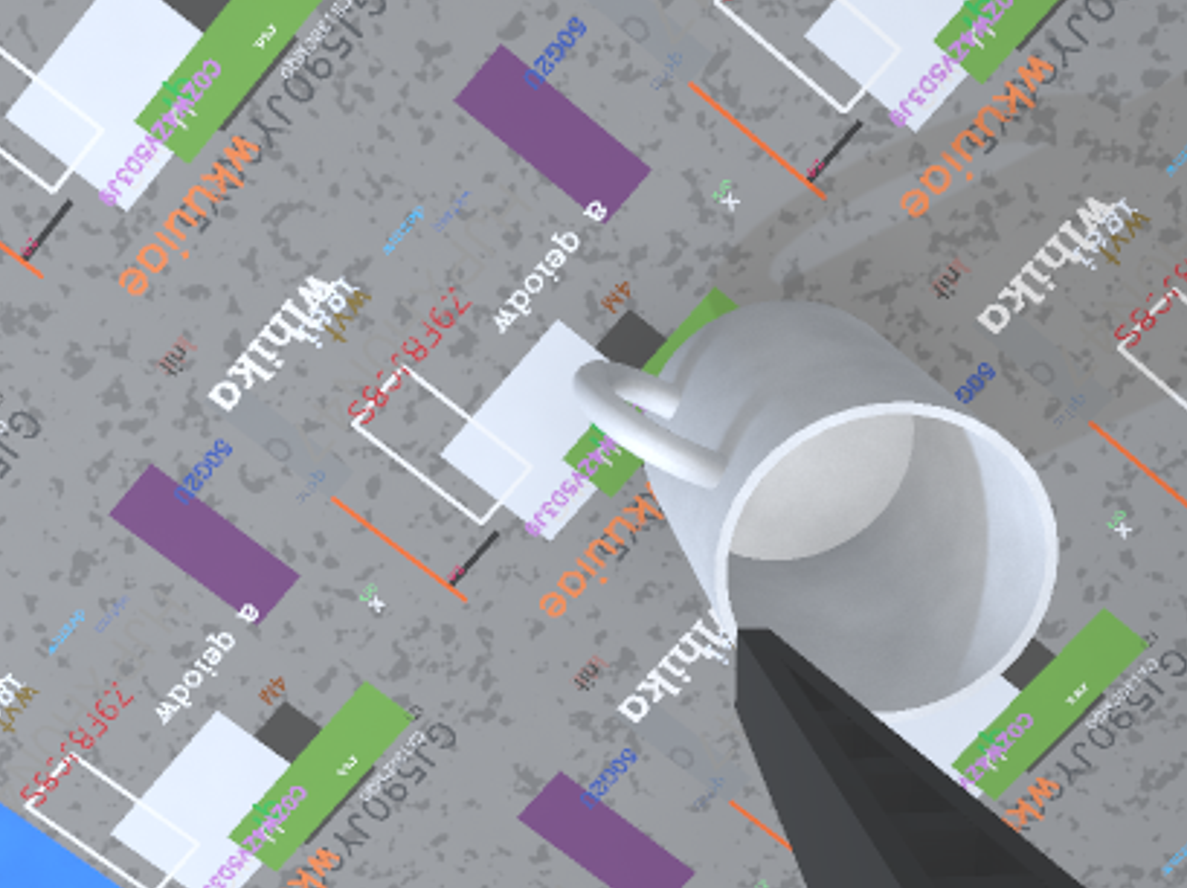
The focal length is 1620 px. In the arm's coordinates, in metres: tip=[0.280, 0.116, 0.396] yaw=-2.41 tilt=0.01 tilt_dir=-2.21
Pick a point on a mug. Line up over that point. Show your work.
Mug: at (848, 515)
Spot straight below the gripper: (312, 155)
Gap right in the image ≈ 0.164 m
Gap up in the image ≈ -0.119 m
Image right, in the arm's axes = (cos(yaw), sin(yaw)) = (cos(-2.41), sin(-2.41)) = (-0.744, -0.668)
Image up, in the arm's axes = (-sin(yaw), cos(yaw)) = (0.668, -0.744)
Move = gap right · image right + gap up · image up = 0.164 · (-0.744, -0.668) + (-0.119) · (0.668, -0.744) = (-0.202, -0.021) m
New position = tip + move = (0.280, 0.116) + (-0.202, -0.021) = (0.078, 0.095) m
Length of the move = √((-0.202)² + (-0.021)²) = 0.203 m
Already lined up (within 0.02 m)? 0.203 ≥ 0.02, so no
